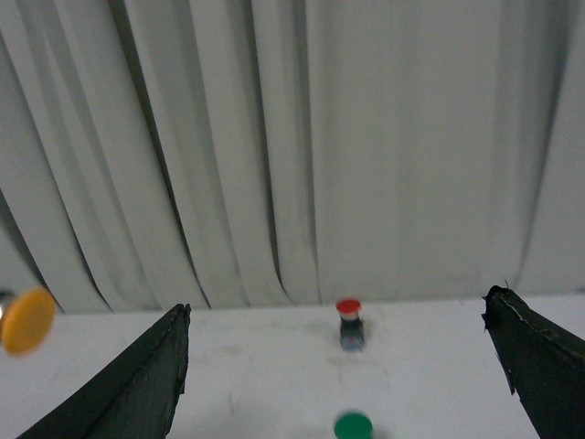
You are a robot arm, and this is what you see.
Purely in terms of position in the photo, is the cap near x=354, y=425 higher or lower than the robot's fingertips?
Lower.
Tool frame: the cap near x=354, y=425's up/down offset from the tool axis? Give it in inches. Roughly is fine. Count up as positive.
-10
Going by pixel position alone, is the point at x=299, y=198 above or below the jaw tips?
Above.
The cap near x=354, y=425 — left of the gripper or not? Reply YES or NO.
NO.
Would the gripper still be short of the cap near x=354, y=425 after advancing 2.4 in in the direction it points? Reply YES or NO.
YES.
